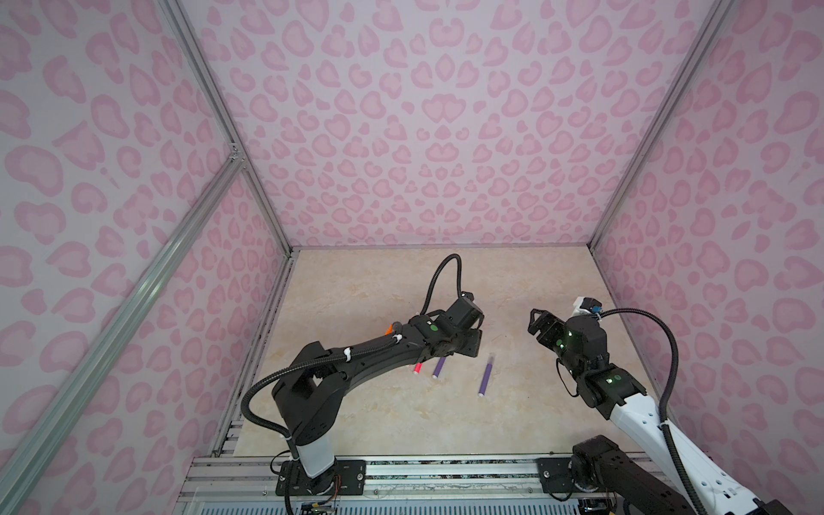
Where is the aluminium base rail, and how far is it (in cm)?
(249, 479), 76.4 cm
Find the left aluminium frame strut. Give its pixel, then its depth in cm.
(234, 159), 91.5 cm
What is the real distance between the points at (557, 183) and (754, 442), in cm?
80.3
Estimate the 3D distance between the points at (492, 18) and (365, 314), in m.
0.857
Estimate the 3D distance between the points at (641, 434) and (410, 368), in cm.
56.3
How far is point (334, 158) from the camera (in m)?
0.989
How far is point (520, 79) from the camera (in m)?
0.836
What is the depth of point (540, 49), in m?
0.788
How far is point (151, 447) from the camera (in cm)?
67.1
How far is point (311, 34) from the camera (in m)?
0.760
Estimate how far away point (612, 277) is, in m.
1.171
